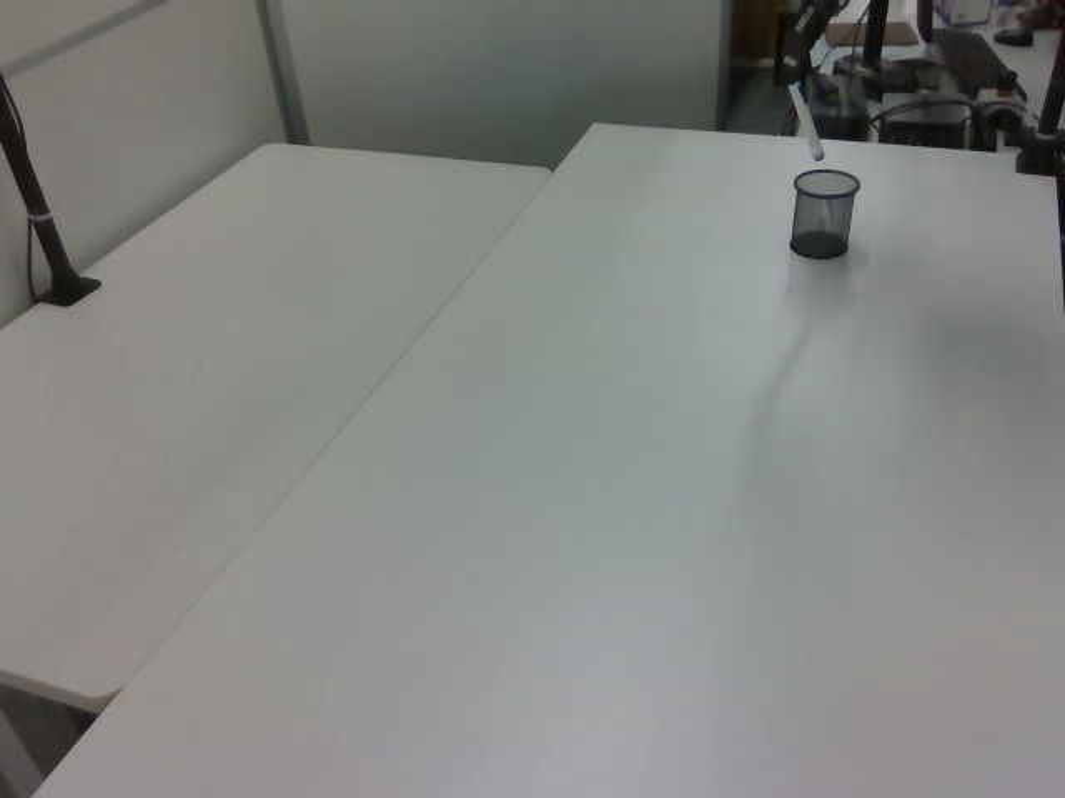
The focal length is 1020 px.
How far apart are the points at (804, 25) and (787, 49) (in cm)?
3.6
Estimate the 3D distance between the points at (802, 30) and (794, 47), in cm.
2.5
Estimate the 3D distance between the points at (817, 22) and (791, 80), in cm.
9.1
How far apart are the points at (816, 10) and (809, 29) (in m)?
0.03
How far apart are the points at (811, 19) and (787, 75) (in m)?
0.09
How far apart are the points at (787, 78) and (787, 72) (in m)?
0.009
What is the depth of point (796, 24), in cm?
127.3
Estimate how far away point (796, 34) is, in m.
1.24
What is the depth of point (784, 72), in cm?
131.8
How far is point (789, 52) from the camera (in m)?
1.28
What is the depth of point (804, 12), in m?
1.24
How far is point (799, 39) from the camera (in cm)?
123.8
